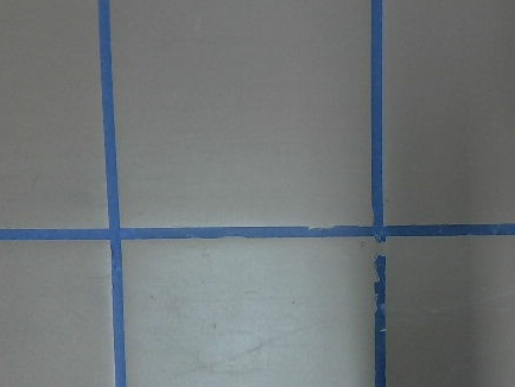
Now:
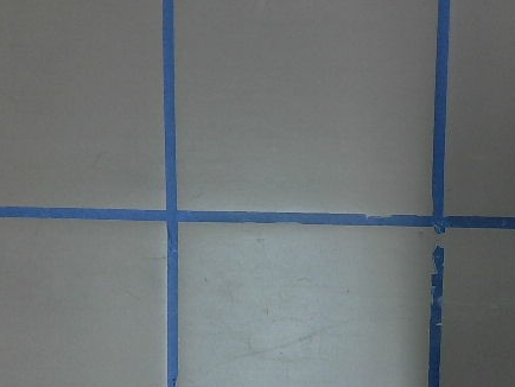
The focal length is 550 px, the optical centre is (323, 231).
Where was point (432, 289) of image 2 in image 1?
[375, 296]
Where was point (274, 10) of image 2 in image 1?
[211, 27]
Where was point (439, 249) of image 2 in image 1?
[381, 258]
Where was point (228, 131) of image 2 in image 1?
[169, 147]
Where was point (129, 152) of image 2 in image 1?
[69, 171]
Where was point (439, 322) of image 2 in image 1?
[383, 328]
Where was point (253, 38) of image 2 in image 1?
[191, 56]
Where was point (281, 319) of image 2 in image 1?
[229, 333]
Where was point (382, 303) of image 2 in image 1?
[328, 312]
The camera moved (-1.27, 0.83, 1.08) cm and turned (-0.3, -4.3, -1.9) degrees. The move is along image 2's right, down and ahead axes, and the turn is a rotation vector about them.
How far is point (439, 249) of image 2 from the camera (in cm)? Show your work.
Same point in image 1: (381, 258)
Lens distortion: small
Corrected for the turn = (381, 258) rotated by (0.3, 4.3, 1.9) degrees = (422, 258)
Parallax in x = 422 - 439 = -17 px
Pixels from centre = 422 - 323 = 99 px
Depth = (focal length * move right - pixels from centre * move ahead) / parallax = (550 * (-1.27) - 99 * 1.08) / (-17) = (-698.5 - 106.92) / (-17) = -805.42 / (-17) = 47.4 cm
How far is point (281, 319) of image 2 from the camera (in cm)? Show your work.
Same point in image 1: (229, 333)
Lens distortion: small
Corrected for the turn = (229, 333) rotated by (0.3, 4.3, 1.9) degrees = (268, 327)
Parallax in x = 268 - 281 = -13 px
Pixels from centre = 268 - 323 = -55 px
Depth = (focal length * move right - pixels from centre * move ahead) / parallax = (550 * (-1.27) - (-55) * 1.08) / (-13) = (-698.5 - (-59.4)) / (-13) = -639.1 / (-13) = 49.2 cm
